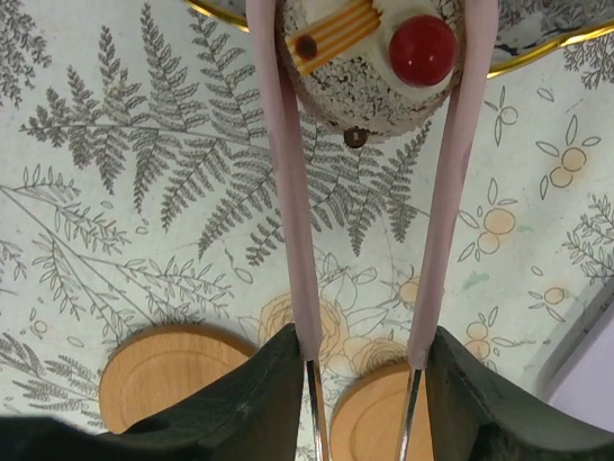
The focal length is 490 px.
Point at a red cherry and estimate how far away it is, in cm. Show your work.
Pixel: (424, 44)
Edge pixels: (398, 27), (447, 75)
Size in pixels = sqrt((447 - 398)**2 + (75 - 27)**2) = 69 px
Physical size ~ 1.3 cm
Depth = focal length * physical size / size in pixels = 490 * 1.3 / 69 = 9.2 cm
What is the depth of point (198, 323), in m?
0.220
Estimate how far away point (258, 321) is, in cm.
21.9
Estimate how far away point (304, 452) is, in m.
0.247
